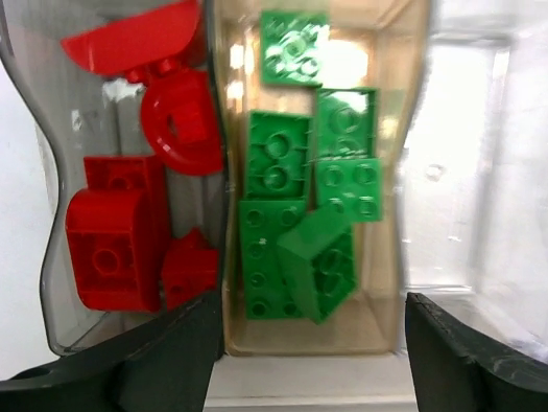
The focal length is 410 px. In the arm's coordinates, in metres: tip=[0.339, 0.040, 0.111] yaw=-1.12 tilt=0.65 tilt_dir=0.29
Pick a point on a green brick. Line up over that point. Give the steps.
Green brick: pixel (316, 258)
Spot straight below the gripper: (306, 276)
Gap right in the image ≈ 0.006 m
Gap up in the image ≈ 0.005 m
Image right, in the arm's axes = (cos(yaw), sin(yaw)) = (cos(-1.12), sin(-1.12)) = (0.436, -0.900)
Image up, in the arm's axes = (-sin(yaw), cos(yaw)) = (0.900, 0.436)
Move = gap right · image right + gap up · image up = 0.006 · (0.436, -0.900) + 0.005 · (0.900, 0.436) = (0.007, -0.003) m
New position = tip + move = (0.339, 0.040) + (0.007, -0.003) = (0.346, 0.037) m
Distance to move = √(0.007² + (-0.003)²) = 0.008 m
Lined up before the move (within 0.02 m)? 0.008 < 0.02, so yes
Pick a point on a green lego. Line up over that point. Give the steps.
Green lego: pixel (347, 110)
Spot straight below the gripper: (306, 276)
Gap right in the image ≈ 0.025 m
Gap up in the image ≈ 0.072 m
Image right, in the arm's axes = (cos(yaw), sin(yaw)) = (cos(-1.12), sin(-1.12)) = (0.436, -0.900)
Image up, in the arm's axes = (-sin(yaw), cos(yaw)) = (0.900, 0.436)
Move = gap right · image right + gap up · image up = 0.025 · (0.436, -0.900) + 0.072 · (0.900, 0.436) = (0.076, 0.009) m
New position = tip + move = (0.339, 0.040) + (0.076, 0.009) = (0.415, 0.049) m
Distance to move = √(0.076² + 0.009²) = 0.077 m
Lined up before the move (within 0.02 m)? 0.077 ≥ 0.02, so no
